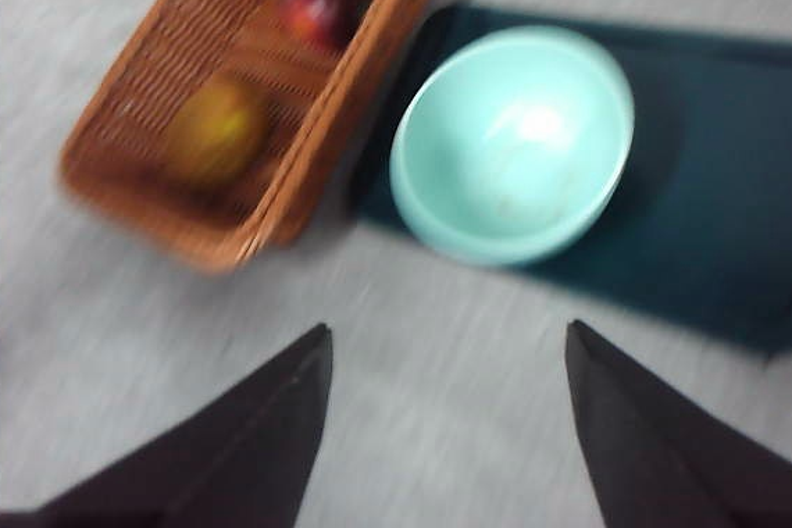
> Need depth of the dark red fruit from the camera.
39.4 cm
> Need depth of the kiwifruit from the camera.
40.1 cm
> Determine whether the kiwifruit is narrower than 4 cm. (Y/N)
N
